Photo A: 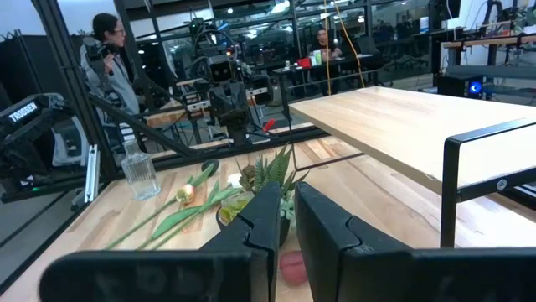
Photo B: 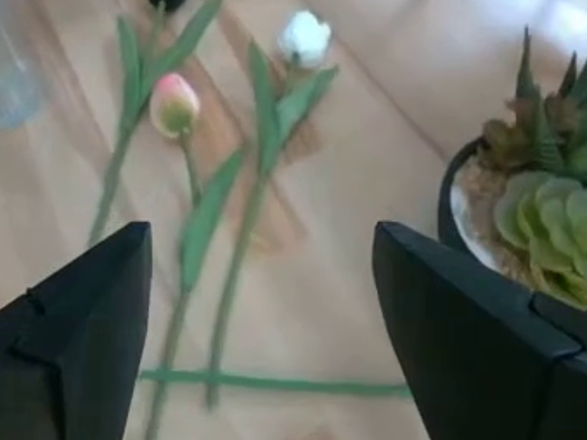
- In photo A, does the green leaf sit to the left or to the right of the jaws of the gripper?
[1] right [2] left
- 2
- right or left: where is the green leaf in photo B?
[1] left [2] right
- 1
